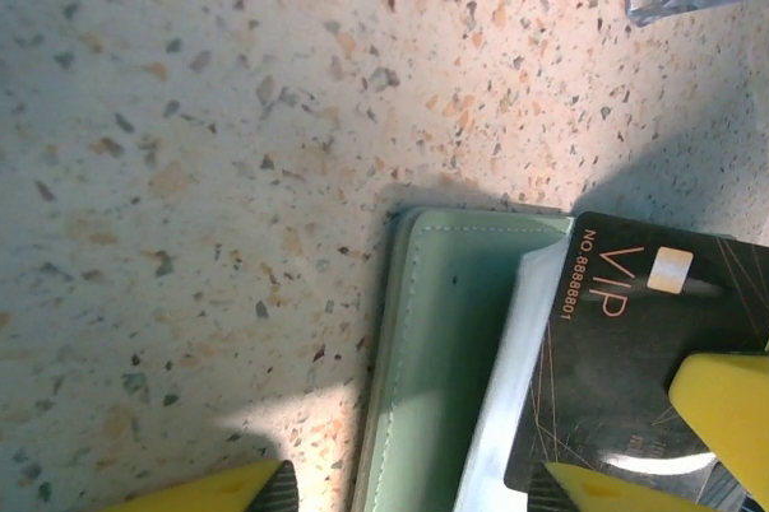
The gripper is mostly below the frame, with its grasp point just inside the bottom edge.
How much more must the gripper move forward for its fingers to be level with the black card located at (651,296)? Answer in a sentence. The approach-axis offset between the TCP and the black card located at (651,296) is 0.050 meters.
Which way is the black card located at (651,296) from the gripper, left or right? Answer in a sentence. Horizontally, the black card located at (651,296) is offset from the gripper to the right.
